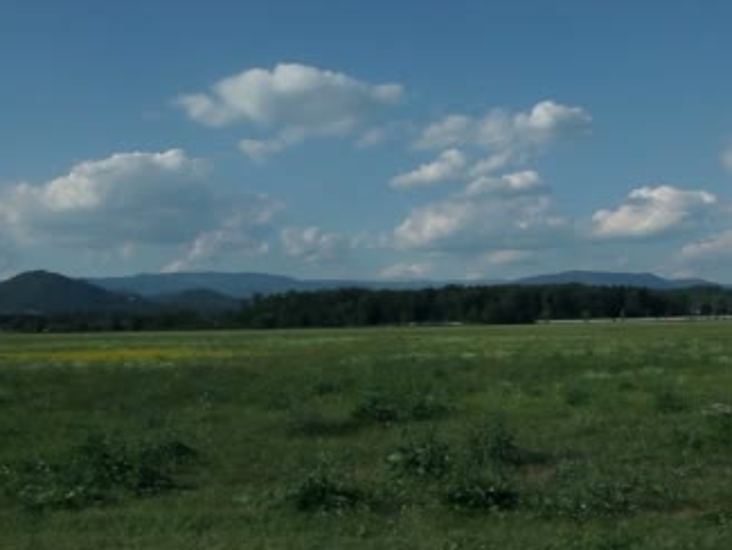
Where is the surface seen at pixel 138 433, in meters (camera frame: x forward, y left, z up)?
(18.56, 4.39, -3.08)

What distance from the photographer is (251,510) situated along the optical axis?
12.2 meters

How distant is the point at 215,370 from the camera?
117ft

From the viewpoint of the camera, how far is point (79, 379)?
32.6m

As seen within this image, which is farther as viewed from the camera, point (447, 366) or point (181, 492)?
point (447, 366)

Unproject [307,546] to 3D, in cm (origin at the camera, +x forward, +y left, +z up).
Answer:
(1031, 63, -294)

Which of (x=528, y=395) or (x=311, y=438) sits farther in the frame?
(x=528, y=395)

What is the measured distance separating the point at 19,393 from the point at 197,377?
6438mm

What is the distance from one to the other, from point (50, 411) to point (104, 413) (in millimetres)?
1628

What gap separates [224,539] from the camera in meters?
10.8

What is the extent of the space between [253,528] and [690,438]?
28.5ft

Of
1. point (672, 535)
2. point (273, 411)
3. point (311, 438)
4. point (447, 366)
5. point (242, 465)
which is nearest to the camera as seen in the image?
point (672, 535)

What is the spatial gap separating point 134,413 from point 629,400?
39.5 ft

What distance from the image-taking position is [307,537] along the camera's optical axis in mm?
10697

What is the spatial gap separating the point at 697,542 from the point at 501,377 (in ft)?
71.0

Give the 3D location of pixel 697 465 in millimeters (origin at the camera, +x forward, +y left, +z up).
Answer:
(14486, -5155, -2966)

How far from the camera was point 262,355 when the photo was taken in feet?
164

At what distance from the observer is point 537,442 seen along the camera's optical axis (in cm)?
1748

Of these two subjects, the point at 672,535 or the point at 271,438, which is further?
the point at 271,438

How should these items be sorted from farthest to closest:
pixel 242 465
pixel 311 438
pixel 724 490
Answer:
pixel 311 438 → pixel 242 465 → pixel 724 490

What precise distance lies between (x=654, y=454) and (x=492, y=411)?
22.2 ft

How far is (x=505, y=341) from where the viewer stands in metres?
62.2

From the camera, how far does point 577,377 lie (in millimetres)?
30818
